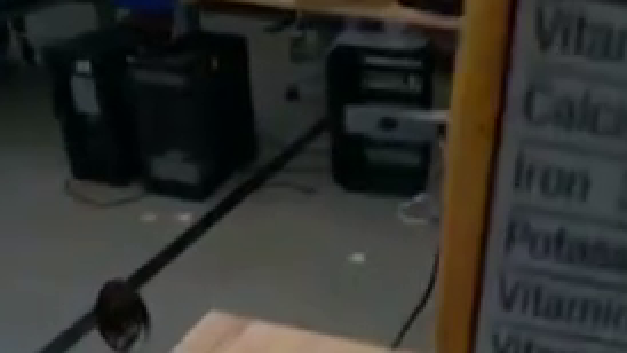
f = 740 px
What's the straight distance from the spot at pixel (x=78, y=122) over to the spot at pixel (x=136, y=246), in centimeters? Around 67.2 centimeters.
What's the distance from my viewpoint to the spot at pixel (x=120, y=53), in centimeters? Around 317.4 centimeters.
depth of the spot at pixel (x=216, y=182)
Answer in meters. I'd say 3.266 meters.
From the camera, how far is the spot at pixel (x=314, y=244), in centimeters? 283.0 centimeters or so.
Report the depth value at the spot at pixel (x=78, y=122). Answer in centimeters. Its depth is about 326.6 centimeters.
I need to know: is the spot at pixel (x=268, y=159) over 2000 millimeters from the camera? yes
